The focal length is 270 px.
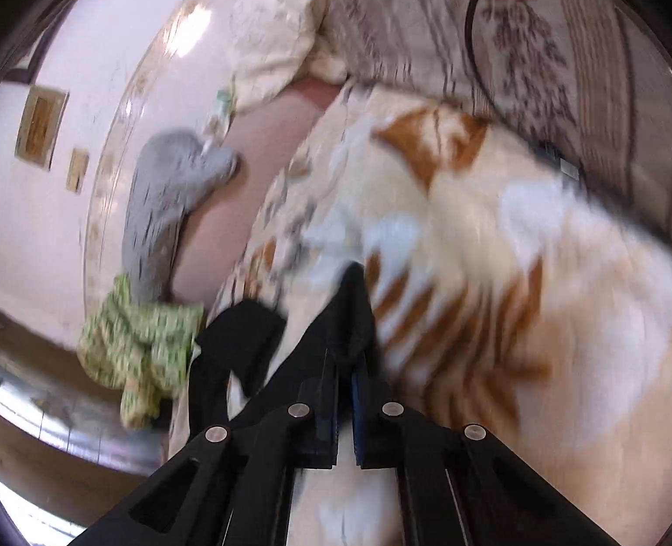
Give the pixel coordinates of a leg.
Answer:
(234, 348)

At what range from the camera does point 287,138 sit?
50.4 cm

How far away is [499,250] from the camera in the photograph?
9.2cm

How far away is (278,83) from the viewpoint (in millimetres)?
435

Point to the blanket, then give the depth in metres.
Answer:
(532, 270), 0.082 metres

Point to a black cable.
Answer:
(469, 32)

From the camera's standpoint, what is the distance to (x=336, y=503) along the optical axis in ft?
0.418

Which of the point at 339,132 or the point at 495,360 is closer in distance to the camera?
the point at 495,360

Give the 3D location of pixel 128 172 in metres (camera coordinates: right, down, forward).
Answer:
(-0.716, -0.359, 0.675)

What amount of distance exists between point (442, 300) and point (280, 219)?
1.055ft

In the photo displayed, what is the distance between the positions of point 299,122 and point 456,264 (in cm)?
50.7

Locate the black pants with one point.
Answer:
(335, 327)

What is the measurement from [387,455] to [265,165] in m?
0.570

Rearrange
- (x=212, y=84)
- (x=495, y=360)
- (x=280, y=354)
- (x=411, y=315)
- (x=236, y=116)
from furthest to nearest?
(x=212, y=84), (x=236, y=116), (x=280, y=354), (x=411, y=315), (x=495, y=360)

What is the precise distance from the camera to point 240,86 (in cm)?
45.2

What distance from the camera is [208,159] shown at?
499 millimetres

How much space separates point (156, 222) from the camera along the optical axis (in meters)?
0.522

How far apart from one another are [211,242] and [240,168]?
0.200m

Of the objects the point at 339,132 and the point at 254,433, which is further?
the point at 339,132

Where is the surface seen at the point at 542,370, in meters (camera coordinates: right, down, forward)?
(0.074, 0.034, 0.070)

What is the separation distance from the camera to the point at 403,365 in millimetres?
116
